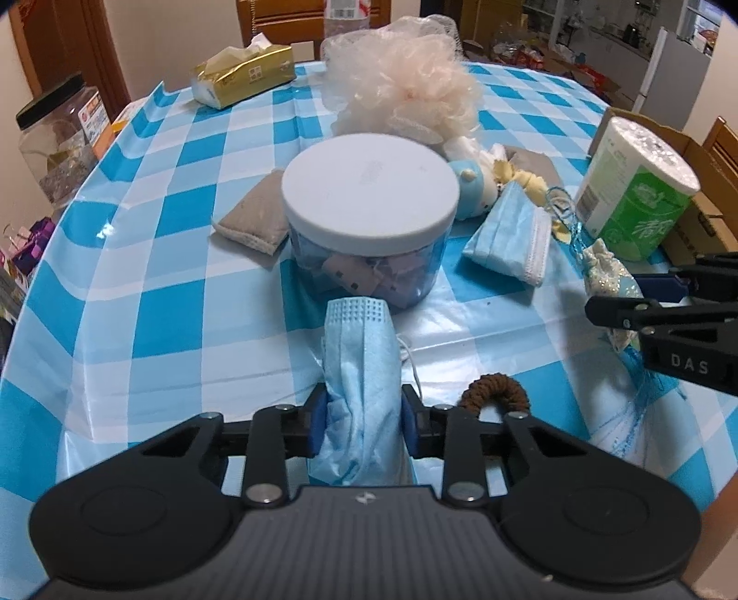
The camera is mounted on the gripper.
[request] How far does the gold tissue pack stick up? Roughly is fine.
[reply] 6 cm.
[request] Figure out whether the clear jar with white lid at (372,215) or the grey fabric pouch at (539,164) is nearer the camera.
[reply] The clear jar with white lid.
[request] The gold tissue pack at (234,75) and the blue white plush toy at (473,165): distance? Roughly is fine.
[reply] 35 cm.
